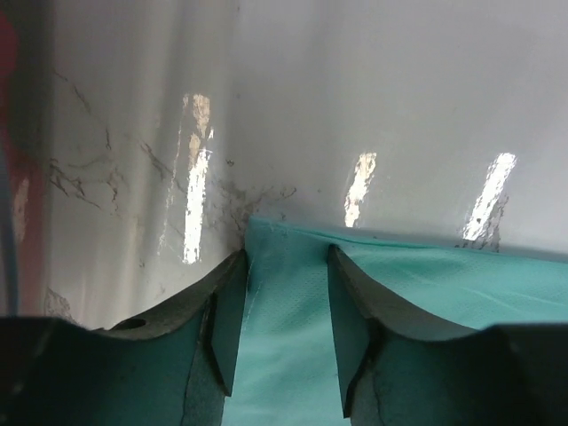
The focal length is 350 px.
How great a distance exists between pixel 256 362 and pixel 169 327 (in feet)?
0.392

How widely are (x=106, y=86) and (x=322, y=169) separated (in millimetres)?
83

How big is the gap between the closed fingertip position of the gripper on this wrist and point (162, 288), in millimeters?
58

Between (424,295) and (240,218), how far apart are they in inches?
3.68

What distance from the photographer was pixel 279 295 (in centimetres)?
15.8

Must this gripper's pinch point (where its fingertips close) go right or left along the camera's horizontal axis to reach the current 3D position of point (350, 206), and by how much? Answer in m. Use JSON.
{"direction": "right", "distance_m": 0.027}

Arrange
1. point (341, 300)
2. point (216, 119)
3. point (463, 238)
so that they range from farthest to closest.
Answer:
point (463, 238) > point (216, 119) > point (341, 300)

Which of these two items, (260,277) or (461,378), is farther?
(260,277)

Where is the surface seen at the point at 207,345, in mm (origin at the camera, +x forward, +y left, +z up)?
(79, 19, -30)

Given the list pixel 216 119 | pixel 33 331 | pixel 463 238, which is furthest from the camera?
pixel 463 238

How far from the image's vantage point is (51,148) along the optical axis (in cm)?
12.9

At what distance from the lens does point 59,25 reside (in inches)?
4.41

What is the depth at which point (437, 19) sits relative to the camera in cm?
11.5

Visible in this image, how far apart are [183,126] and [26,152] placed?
0.061 meters

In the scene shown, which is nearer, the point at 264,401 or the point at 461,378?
the point at 461,378

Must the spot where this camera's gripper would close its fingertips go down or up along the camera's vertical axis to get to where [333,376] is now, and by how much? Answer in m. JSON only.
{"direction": "down", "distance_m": 0.068}

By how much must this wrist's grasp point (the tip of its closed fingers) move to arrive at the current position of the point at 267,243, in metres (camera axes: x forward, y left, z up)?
(-0.002, 0.007, 0.006)

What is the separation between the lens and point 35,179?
134 millimetres

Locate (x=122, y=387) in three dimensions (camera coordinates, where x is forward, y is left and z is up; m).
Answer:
(0.046, 0.022, -0.023)

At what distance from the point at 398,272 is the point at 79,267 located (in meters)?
0.142

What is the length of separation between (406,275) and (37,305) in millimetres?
171

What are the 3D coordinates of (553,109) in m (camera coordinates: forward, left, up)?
(0.129, -0.099, 0.039)

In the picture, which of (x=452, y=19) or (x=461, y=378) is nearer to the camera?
(x=461, y=378)

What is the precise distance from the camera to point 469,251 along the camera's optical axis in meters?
0.154

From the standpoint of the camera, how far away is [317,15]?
11.4 centimetres

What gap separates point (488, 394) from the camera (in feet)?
0.114

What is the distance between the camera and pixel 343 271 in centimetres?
11.6
